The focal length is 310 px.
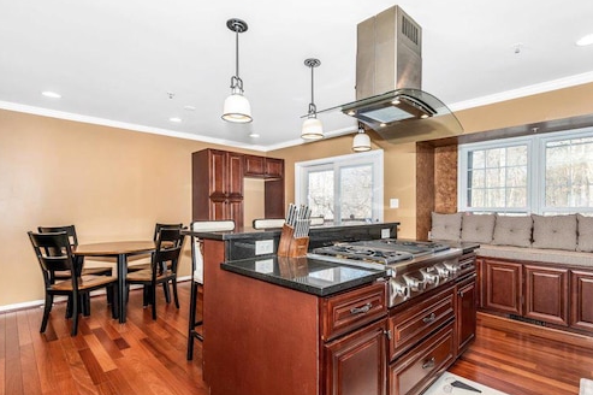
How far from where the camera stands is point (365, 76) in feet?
6.77

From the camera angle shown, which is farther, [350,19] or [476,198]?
[476,198]

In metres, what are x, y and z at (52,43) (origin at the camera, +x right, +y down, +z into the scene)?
(-1.87, -1.19, 2.70)

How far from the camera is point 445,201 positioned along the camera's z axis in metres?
4.38

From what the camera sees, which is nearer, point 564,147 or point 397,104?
point 397,104

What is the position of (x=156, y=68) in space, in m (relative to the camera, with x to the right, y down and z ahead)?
(-1.25, -1.18, 3.08)

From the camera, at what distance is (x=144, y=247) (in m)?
3.93

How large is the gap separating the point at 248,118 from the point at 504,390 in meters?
2.62

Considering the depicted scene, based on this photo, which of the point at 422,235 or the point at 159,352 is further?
the point at 422,235

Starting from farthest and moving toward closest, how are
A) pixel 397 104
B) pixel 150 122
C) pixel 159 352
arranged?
1. pixel 150 122
2. pixel 159 352
3. pixel 397 104

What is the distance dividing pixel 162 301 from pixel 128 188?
186cm

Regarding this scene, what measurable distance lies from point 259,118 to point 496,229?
350 centimetres

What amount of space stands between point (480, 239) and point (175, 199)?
4775 mm

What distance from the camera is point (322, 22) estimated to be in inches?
85.8

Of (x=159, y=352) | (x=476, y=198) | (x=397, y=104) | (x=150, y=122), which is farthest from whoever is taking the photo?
(x=150, y=122)

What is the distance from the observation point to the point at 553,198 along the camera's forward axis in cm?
339

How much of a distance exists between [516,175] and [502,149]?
1.25ft

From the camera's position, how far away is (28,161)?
4427mm

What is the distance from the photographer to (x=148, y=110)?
442 centimetres

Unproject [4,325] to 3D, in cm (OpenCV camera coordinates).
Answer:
(-307, 137, 371)

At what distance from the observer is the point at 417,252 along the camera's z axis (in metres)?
2.02

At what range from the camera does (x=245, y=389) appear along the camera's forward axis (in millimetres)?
1694

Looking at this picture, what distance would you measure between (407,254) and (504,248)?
211 cm
